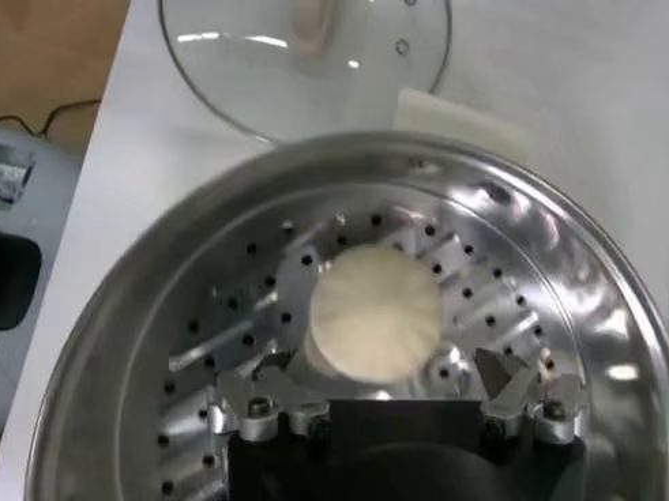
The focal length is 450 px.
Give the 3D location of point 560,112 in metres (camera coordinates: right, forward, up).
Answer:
(0.243, 0.458, 0.148)

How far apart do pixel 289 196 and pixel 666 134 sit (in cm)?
45.8

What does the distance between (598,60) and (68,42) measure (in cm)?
125.2

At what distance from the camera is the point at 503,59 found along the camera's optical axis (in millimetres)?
457

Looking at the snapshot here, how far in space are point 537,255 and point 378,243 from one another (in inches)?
3.84

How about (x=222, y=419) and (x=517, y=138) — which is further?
(x=517, y=138)

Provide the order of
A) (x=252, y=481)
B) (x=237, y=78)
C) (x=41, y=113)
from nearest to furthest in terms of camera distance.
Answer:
(x=252, y=481), (x=237, y=78), (x=41, y=113)

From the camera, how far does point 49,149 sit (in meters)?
0.934

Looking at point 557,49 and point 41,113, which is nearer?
point 557,49

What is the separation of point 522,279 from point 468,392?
0.079 meters

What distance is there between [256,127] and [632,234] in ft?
1.333

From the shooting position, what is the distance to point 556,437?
0.465 feet

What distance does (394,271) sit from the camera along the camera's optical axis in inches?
9.19

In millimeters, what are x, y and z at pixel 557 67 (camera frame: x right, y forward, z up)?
(242, 463, 198)

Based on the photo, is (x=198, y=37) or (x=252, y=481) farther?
(x=198, y=37)

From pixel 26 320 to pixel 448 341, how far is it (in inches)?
33.55

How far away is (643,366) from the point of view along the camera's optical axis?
0.211m

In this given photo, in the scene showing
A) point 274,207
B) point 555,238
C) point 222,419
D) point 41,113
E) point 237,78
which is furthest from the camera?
point 41,113

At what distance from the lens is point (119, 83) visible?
1.406ft

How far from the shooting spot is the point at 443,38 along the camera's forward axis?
45.0 cm

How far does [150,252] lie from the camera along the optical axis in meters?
0.196

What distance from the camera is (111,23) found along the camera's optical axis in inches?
47.52

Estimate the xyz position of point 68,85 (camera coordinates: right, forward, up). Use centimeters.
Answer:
(-66.9, 118.0, 41.9)
